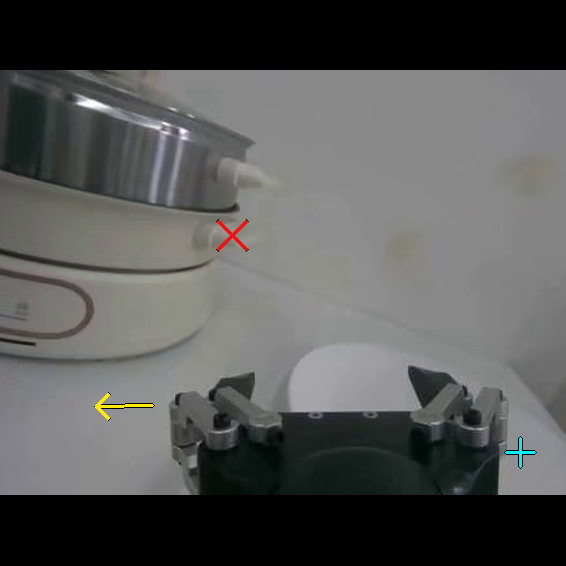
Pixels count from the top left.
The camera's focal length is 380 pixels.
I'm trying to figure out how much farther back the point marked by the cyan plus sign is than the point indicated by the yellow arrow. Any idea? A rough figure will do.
Roughly 8 cm farther from the camera.
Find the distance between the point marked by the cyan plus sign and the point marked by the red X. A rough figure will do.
My estimate is 38 cm.
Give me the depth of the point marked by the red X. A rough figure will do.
About 37 cm.
